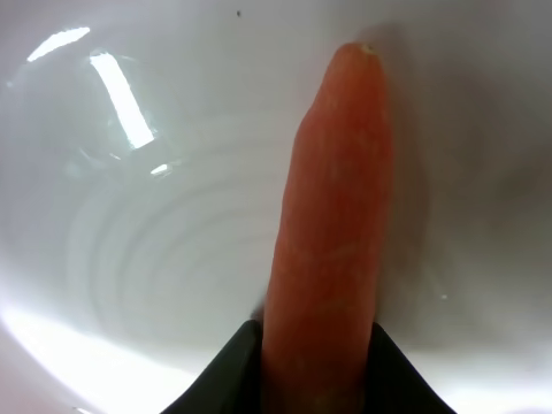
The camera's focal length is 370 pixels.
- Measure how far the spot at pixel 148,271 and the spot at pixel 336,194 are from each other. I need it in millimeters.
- About 55 mm.
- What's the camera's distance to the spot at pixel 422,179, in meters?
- About 0.069 m.
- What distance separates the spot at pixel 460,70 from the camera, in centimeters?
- About 5.9 cm.
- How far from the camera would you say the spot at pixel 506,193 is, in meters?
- About 0.068 m.
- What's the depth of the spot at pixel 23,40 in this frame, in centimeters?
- About 6.8 cm.
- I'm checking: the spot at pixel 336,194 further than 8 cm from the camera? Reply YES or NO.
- NO.
